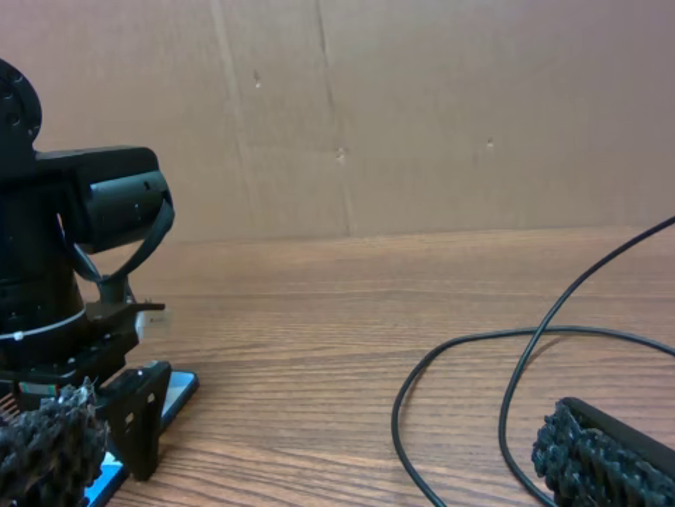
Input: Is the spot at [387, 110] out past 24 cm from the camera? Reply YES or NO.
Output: YES
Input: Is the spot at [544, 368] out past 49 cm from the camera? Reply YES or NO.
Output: NO
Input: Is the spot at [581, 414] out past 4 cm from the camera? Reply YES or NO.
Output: YES
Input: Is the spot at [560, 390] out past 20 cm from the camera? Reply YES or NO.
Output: YES
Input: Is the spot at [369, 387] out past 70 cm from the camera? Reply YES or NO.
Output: NO
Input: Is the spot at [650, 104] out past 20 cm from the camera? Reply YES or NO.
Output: YES
